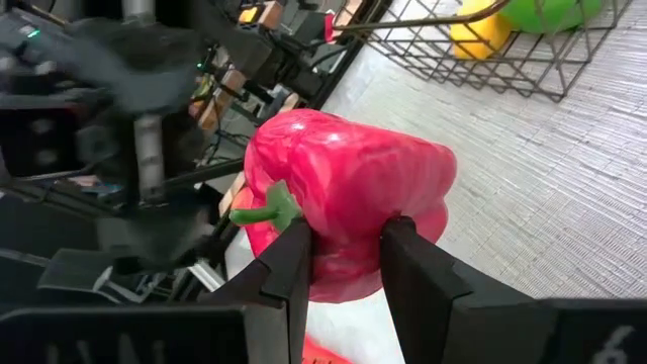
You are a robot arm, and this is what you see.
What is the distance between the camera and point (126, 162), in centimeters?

As far as I can tell, point (126, 162) is 21.1 cm from the camera.

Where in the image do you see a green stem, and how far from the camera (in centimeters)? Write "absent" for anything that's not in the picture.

(265, 209), 11.2 cm

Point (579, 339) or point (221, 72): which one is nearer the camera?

Of the two, point (579, 339) and point (221, 72), the one nearest the camera is point (579, 339).

